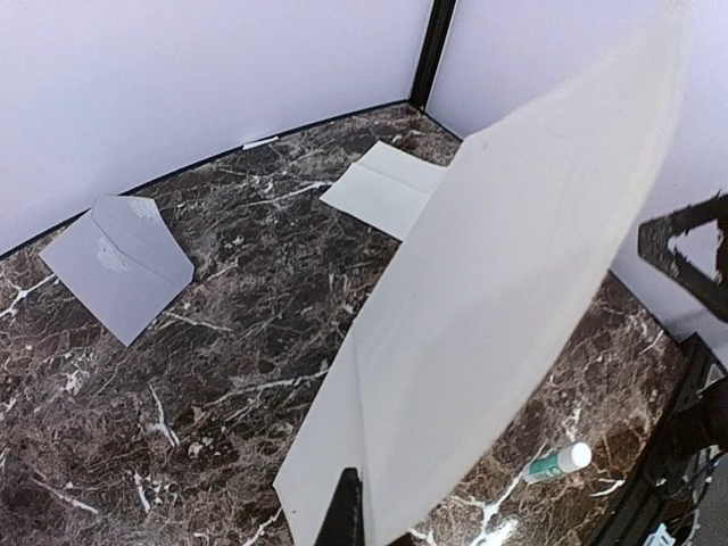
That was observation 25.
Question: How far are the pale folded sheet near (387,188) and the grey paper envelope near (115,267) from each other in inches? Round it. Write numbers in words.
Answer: Fifteen inches.

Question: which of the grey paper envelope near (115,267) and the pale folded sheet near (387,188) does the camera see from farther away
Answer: The pale folded sheet.

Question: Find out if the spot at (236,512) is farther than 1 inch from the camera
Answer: Yes.

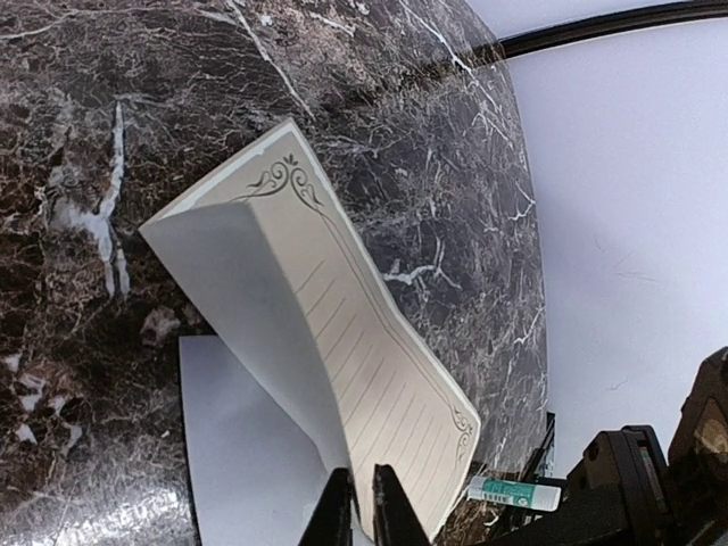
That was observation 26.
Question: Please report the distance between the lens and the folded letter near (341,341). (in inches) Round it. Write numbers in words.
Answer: Eight inches.

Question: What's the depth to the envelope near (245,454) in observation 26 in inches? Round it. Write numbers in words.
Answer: Six inches.

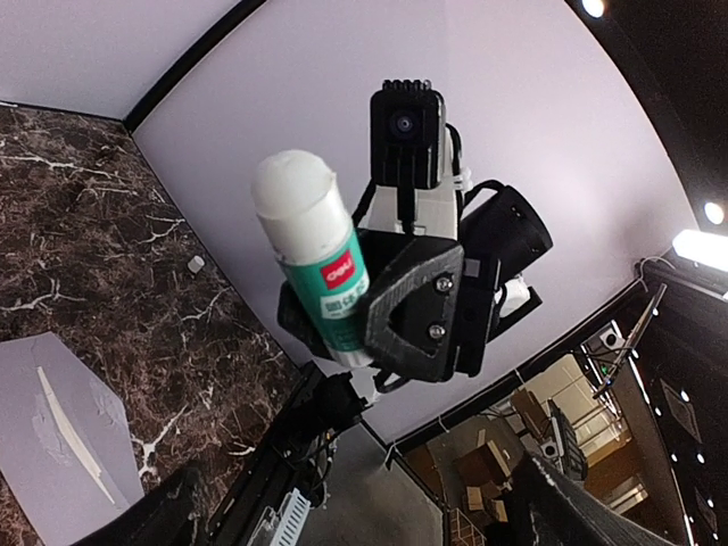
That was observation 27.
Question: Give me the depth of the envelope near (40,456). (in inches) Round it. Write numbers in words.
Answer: Ten inches.

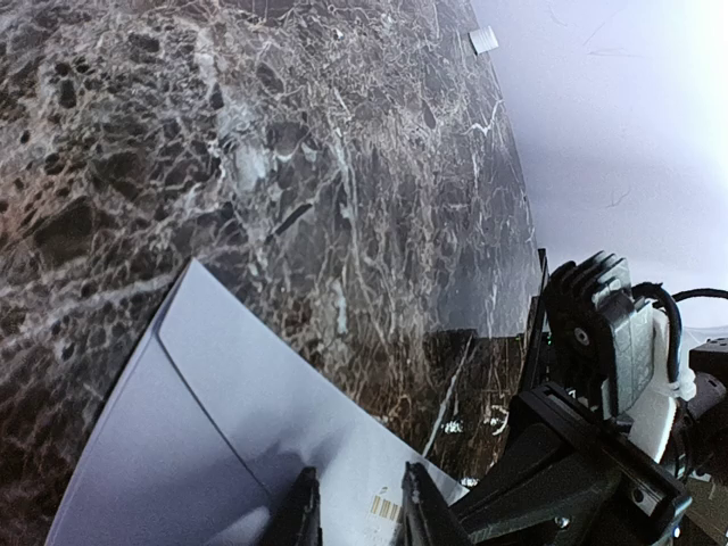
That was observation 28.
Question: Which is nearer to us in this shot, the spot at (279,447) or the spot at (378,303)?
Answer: The spot at (279,447).

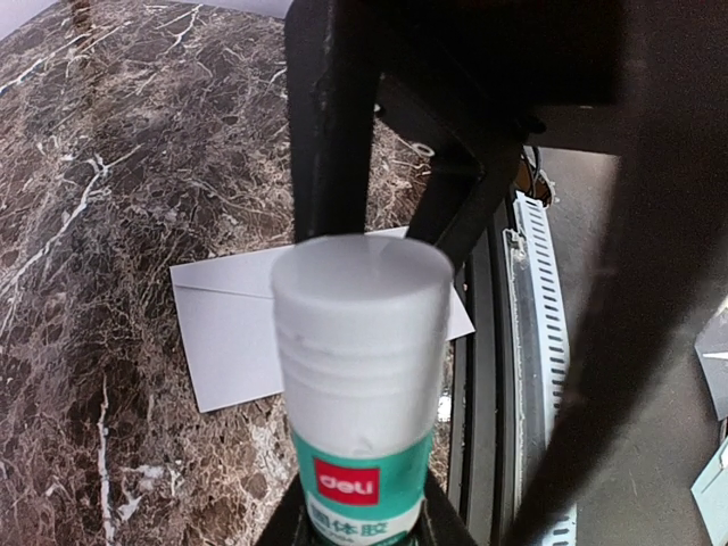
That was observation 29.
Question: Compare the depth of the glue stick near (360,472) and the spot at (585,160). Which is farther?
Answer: The spot at (585,160).

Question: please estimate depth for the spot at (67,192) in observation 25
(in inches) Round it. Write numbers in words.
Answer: Eighteen inches.

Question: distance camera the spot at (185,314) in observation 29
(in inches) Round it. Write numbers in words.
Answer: Ten inches.

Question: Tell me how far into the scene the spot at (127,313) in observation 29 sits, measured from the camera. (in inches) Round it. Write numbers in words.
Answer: Nine inches.

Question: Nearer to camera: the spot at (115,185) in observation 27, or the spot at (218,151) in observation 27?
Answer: The spot at (115,185) in observation 27.

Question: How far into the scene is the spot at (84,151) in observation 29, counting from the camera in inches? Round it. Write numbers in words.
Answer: Twelve inches.

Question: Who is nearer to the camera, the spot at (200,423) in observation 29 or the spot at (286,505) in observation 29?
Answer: The spot at (286,505) in observation 29.

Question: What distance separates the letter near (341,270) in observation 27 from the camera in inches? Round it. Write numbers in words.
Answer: Four inches.

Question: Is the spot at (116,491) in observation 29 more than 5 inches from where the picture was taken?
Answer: Yes.

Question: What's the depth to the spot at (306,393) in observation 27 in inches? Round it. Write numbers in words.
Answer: Thirty inches.

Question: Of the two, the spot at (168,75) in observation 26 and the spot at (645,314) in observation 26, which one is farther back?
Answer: The spot at (645,314) in observation 26.

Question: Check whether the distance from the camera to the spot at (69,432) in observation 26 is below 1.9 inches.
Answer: No.

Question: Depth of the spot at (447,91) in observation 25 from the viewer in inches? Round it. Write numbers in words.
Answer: Twenty-nine inches.

